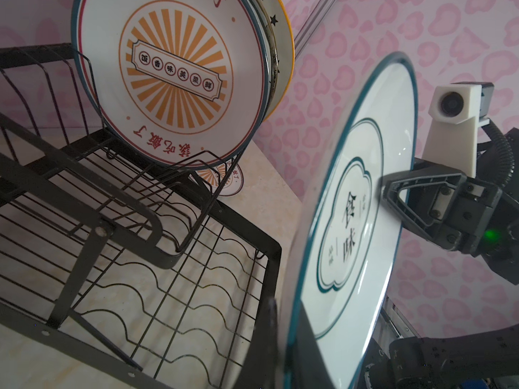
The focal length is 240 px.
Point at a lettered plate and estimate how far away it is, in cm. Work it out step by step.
Location: (168, 32)
Edge pixels: (77, 63), (270, 63)
Span in pixels = 270 − 77 = 193 px
True span ≈ 19.6 cm
Distance = focal length × true span / span in pixels = 240 × 19.6 / 193 = 24.4 cm
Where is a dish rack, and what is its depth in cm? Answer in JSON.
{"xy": [125, 231], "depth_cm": 16.4}
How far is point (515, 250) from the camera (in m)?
0.261
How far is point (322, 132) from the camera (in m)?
0.824
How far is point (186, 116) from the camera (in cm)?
27.4
